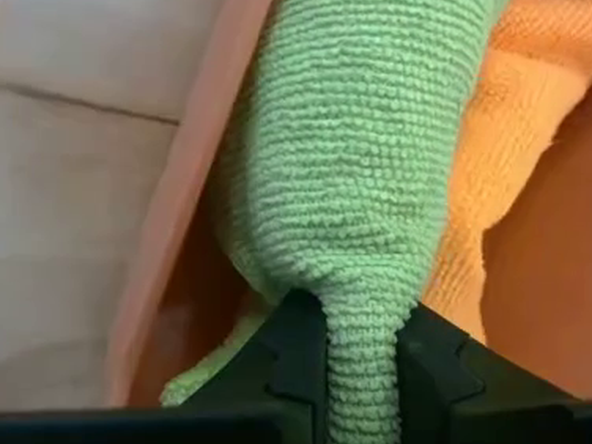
Okay, the rolled green towel at [356, 131] versus the orange towel at [545, 68]: which one's closer to the camera?
a: the orange towel
b: the rolled green towel
b: the rolled green towel
From this vantage point, how far off is the spot at pixel [288, 161]?
a: 16 cm
b: 5 cm
c: 28 cm
d: 9 cm
d: 9 cm
I'd like the distance from the camera to the spot at pixel [114, 14].
a: 7 cm
b: 12 cm
b: 12 cm
Please compare the spot at pixel [421, 438] and the spot at pixel [547, 81] and say which is nearer to the camera.
a: the spot at pixel [547, 81]
b: the spot at pixel [421, 438]
b: the spot at pixel [421, 438]
What depth does the camera see the spot at pixel [488, 367] at?
a: 7 cm
b: 4 cm
c: 11 cm
a: 7 cm
What's the straight distance from the orange towel at [545, 68] over to the rolled green towel at [356, 131]?
a: 3 cm
b: 5 cm
c: 8 cm
d: 12 cm
c: 8 cm
From where this photo was taken, how far away is the spot at pixel [263, 109]?
a: 5 cm
b: 9 cm
b: 9 cm
How far do you reckon the spot at pixel [263, 109] is from the spot at pixel [488, 367]?
a: 6 cm
b: 3 cm
c: 10 cm
a: 6 cm
